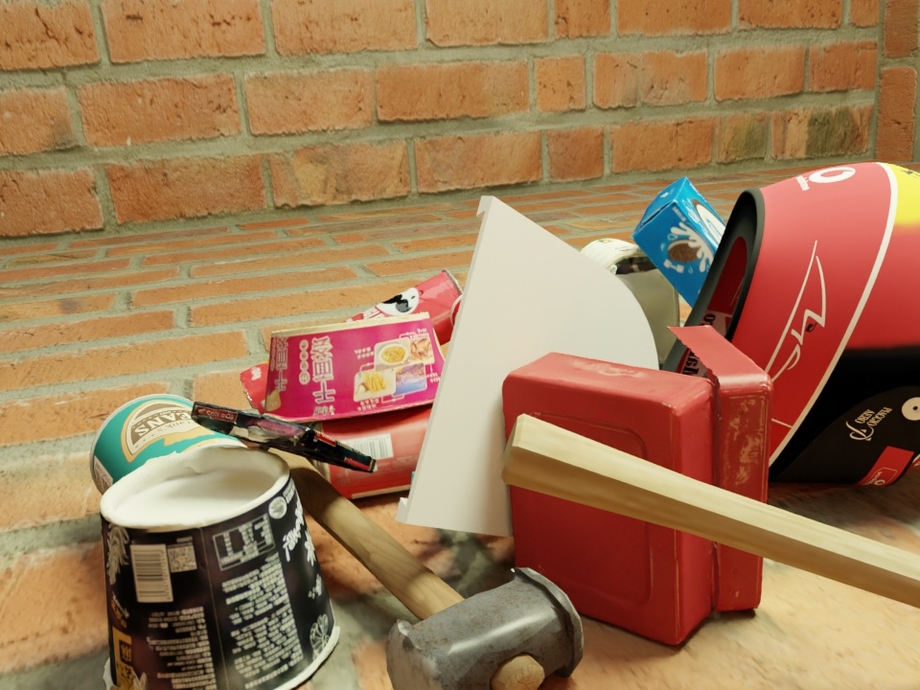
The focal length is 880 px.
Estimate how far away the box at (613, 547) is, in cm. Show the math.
Edge pixels: (675, 328), (675, 644)
Real size across the line of sight ≈ 19.4 cm
Size in pixels = 644 - 328 = 316 px
Depth = focal length × real size / size in pixels = 880 × 19.4 / 316 = 54.0 cm
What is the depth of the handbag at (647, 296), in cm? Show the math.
Edge pixels: (588, 243), (668, 354)
Real size across the line of sight ≈ 15.1 cm
Size in pixels = √((668 - 588)² + (354 - 243)²) = 137 px
Depth = focal length × real size / size in pixels = 880 × 15.1 / 137 = 97.0 cm
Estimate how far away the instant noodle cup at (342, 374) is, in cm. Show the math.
Edge pixels: (265, 382), (444, 359)
Real size across the line of sight ≈ 15.7 cm
Size in pixels = √((444 - 265)² + (382 - 359)²) = 180 px
Depth = focal length × real size / size in pixels = 880 × 15.7 / 180 = 76.8 cm
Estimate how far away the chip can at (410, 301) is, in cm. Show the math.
Edge pixels: (248, 401), (462, 292)
Real size across the line of sight ≈ 24.2 cm
Size in pixels = √((462 - 248)² + (401 - 292)²) = 240 px
Depth = focal length × real size / size in pixels = 880 × 24.2 / 240 = 88.7 cm
